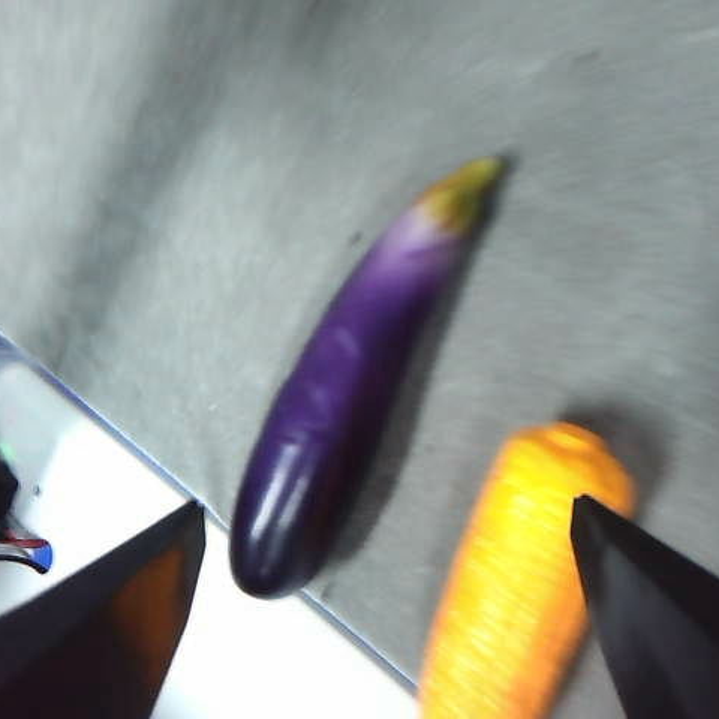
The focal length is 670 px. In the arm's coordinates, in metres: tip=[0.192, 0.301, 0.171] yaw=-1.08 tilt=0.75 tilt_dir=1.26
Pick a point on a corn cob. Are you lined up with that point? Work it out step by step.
Corn cob: at (519, 577)
Spot straight below the gripper: (605, 489)
Gap right in the image ≈ -0.018 m
Gap up in the image ≈ -0.027 m
Image right, in the arm's axes = (cos(yaw), sin(yaw)) = (cos(-1.08), sin(-1.08)) = (0.471, -0.882)
Image up, in the arm's axes = (-sin(yaw), cos(yaw)) = (0.882, 0.471)
Move = gap right · image right + gap up · image up = -0.018 · (0.471, -0.882) + (-0.027) · (0.882, 0.471) = (-0.032, 0.003) m
New position = tip + move = (0.192, 0.301) + (-0.032, 0.003) = (0.160, 0.304) m
Length of the move = √((-0.032)² + 0.003²) = 0.032 m
Lined up (within 0.02 m)? 0.032 ≥ 0.02, so no
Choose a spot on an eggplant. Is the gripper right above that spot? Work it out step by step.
Eggplant: at (348, 382)
Spot straight below the gripper: (605, 489)
Gap right in the image ≈ -0.084 m
Gap up in the image ≈ 0.038 m
Image right, in the arm's axes = (cos(yaw), sin(yaw)) = (cos(-1.08), sin(-1.08)) = (0.471, -0.882)
Image up, in the arm's axes = (-sin(yaw), cos(yaw)) = (0.882, 0.471)
Move = gap right · image right + gap up · image up = -0.084 · (0.471, -0.882) + 0.038 · (0.882, 0.471) = (-0.006, 0.092) m
New position = tip + move = (0.192, 0.301) + (-0.006, 0.092) = (0.186, 0.393) m
Length of the move = √((-0.006)² + 0.092²) = 0.092 m
Lined up (within 0.02 m)? 0.092 ≥ 0.02, so no
